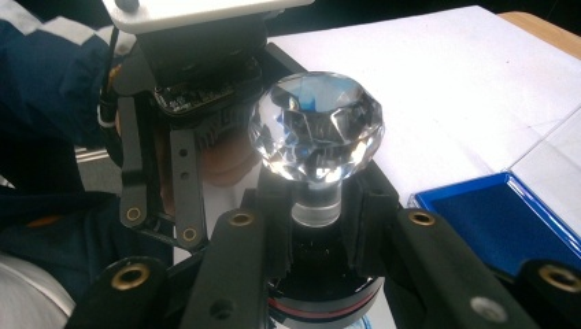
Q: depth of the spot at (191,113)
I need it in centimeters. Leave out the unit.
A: 12.2
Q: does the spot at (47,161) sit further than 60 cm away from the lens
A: No
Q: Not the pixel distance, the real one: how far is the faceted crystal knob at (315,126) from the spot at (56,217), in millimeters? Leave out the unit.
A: 327
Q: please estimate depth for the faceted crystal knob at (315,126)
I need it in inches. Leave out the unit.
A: 2.7
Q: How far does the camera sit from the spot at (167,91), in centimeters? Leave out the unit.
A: 12.0
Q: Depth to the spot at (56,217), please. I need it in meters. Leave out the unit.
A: 0.289
